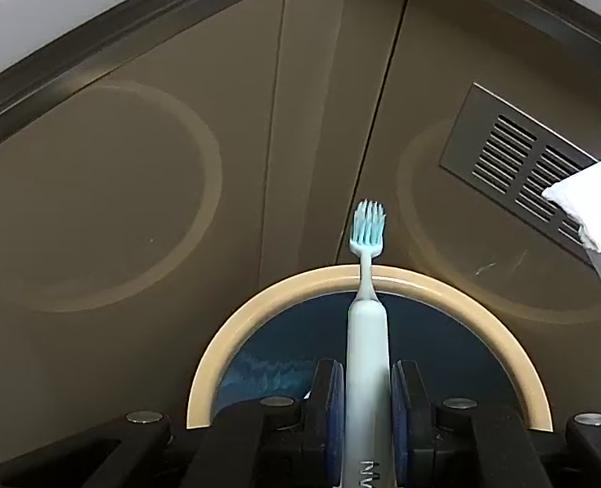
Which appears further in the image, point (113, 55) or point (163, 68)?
point (163, 68)

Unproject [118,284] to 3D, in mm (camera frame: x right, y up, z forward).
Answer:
(-122, -27, 395)

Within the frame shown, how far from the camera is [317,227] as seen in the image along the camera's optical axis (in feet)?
2.016

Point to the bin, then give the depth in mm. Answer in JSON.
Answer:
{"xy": [253, 329], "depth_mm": 495}

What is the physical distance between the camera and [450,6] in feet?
1.183

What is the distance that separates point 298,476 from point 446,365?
494 mm

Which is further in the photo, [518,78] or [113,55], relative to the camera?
[518,78]

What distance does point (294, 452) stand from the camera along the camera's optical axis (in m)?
0.099

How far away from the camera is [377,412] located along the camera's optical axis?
0.130 m

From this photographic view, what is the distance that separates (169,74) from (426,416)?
10.09 inches

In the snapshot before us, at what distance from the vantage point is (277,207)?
0.543m

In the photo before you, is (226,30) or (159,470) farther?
(226,30)

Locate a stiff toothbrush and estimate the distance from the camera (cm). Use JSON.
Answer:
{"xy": [364, 337], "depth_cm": 14.5}

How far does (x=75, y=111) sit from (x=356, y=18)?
22.9 cm

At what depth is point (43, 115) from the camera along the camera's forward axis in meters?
0.255

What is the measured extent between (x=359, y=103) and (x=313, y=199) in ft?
0.455

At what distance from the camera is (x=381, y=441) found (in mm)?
124

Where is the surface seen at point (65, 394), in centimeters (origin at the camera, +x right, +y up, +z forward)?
(-17.3, -10.9, 41.7)

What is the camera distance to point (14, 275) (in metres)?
0.298
